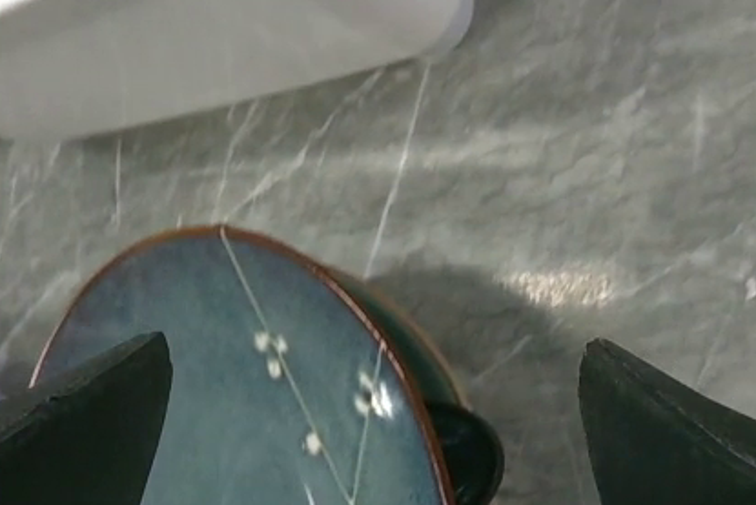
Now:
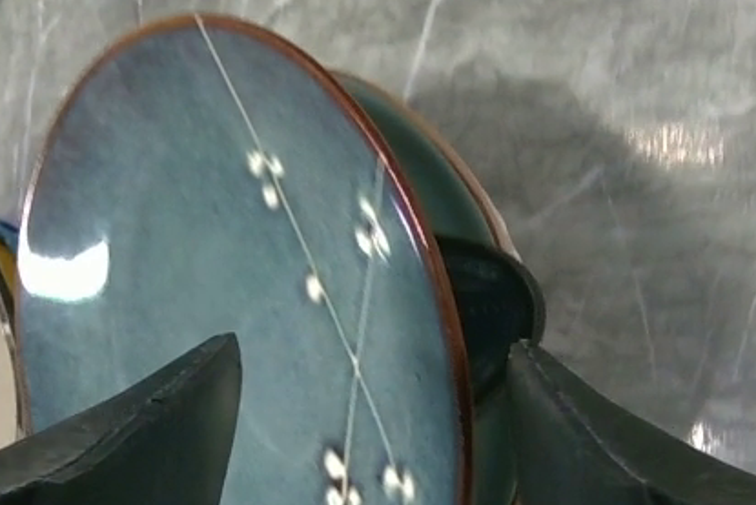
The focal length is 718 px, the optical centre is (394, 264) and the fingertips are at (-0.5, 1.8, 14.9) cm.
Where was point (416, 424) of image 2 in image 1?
out of view
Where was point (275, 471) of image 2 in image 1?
out of view
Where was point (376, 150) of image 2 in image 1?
[375, 337]
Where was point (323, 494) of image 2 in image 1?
out of view
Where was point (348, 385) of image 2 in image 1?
out of view
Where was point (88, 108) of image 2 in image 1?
[106, 293]
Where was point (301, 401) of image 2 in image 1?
out of view
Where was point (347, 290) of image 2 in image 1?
[344, 445]
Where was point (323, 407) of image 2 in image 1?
out of view
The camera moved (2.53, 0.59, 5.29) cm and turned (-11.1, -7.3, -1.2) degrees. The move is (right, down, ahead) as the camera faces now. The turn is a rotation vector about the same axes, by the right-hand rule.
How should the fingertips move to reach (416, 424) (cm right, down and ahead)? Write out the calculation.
In image 1: out of view, so can't triangulate
Depth ~ 16.6 cm
Right of the camera = (x - centre x) * depth / focal length = (416 - 394) * 16.6 / 718 = 0.5 cm
Down from the camera = (y - centre y) * depth / focal length = (424 - 264) * 16.6 / 718 = 3.7 cm
Offset = (right, down, depth) - fingertips = (0.5, 3.7, 16.6) - (-0.5, 1.8, 14.9) = (1.0, 1.9, 1.7) cm
Is that point where the fingertips would close? no
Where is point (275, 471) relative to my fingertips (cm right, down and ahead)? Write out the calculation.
In image 1: out of view, so can't triangulate
Depth ~ 21.3 cm
Right of the camera = (x - centre x) * depth / focal length = (275 - 394) * 21.3 / 718 = -3.5 cm
Down from the camera = (y - centre y) * depth / focal length = (471 - 264) * 21.3 / 718 = 6.1 cm
Offset = (right, down, depth) - fingertips = (-3.5, 6.1, 21.3) - (-0.5, 1.8, 14.9) = (-3.0, 4.3, 6.4) cm
Is that point where the fingertips would close? no
